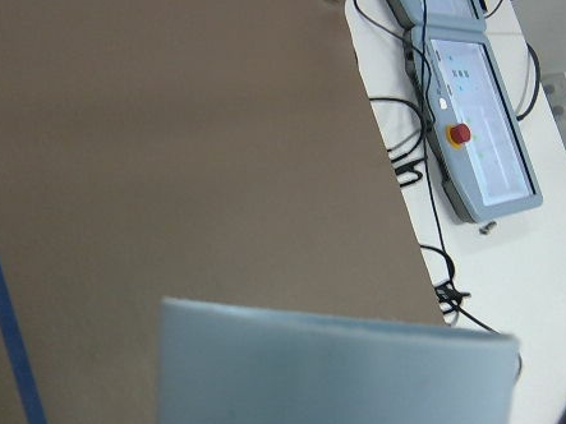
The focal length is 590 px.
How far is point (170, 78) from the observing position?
17.70 inches

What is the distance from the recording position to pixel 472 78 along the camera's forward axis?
92.9 centimetres

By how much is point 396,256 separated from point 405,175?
179 mm

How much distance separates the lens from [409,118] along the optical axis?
0.84 metres

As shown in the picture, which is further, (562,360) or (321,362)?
(562,360)

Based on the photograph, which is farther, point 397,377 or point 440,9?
point 440,9

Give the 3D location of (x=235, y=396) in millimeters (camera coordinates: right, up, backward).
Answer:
(-8, -32, -100)

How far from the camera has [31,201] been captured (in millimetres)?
354

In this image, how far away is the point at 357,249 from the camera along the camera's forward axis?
1.768ft

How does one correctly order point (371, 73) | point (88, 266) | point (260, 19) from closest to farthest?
point (88, 266), point (260, 19), point (371, 73)

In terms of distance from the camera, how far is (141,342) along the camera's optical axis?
378 millimetres

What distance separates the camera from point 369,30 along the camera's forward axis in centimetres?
83.3

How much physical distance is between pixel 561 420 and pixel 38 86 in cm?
85.9

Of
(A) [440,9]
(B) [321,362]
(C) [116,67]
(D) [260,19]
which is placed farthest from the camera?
(A) [440,9]

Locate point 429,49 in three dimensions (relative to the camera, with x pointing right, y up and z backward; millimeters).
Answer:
(211, 235, -871)

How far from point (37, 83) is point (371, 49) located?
0.55m

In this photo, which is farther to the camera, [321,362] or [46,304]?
[46,304]

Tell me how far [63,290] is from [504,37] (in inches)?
39.52

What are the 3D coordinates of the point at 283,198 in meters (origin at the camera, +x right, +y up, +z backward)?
(0.000, 0.011, -0.494)

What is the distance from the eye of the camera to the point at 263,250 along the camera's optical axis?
1.527 ft

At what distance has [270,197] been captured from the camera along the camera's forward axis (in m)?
0.49

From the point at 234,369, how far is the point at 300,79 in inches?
18.61

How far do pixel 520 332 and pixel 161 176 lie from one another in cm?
66.5
